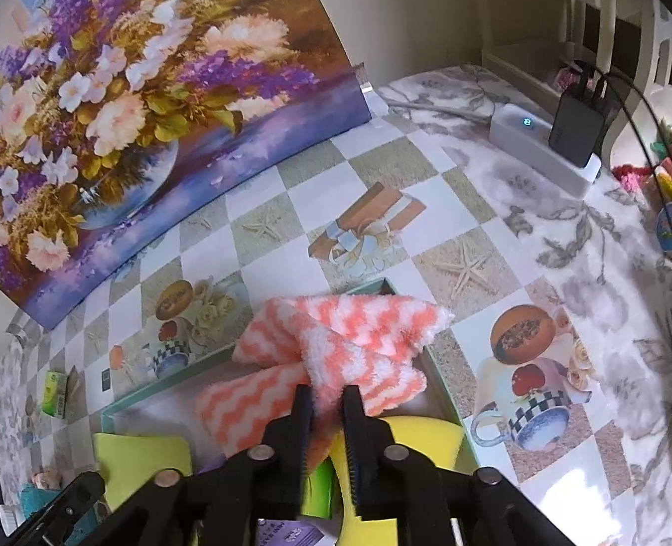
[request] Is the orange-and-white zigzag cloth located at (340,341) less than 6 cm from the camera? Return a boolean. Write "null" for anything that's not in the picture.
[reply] False
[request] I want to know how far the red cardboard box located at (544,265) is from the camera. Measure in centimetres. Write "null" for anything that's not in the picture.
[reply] null
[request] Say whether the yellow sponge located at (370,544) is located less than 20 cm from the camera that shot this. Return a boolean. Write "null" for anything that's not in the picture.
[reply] True
